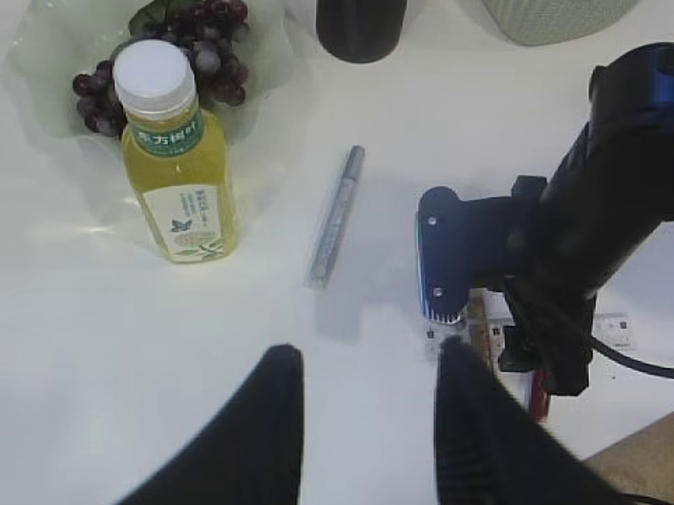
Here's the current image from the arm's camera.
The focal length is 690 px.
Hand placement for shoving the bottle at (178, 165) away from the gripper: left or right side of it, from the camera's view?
Right
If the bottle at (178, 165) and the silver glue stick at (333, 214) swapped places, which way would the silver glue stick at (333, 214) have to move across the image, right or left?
Left
